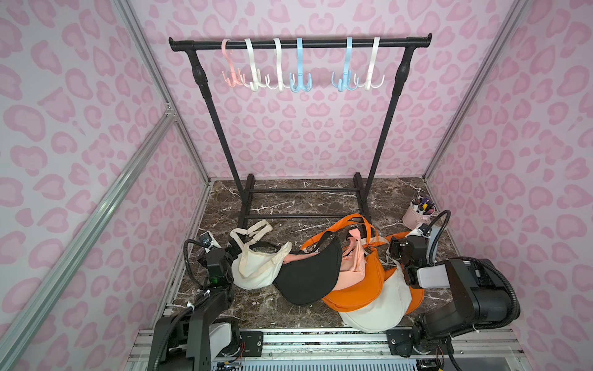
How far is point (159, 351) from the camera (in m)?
0.39
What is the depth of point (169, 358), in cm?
41.4
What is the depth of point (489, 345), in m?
0.74
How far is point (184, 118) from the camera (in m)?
1.00
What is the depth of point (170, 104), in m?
0.92
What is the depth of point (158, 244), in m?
0.89
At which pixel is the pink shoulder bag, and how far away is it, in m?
(353, 268), 0.820 m
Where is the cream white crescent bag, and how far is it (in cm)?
(392, 305), 78.6 cm
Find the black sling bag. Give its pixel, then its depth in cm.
(305, 278), 85.4 cm
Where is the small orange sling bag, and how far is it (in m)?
(366, 296), 0.791 m
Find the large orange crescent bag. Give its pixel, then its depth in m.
(417, 294), 0.799 m
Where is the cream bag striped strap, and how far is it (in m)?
(251, 268), 0.898 m
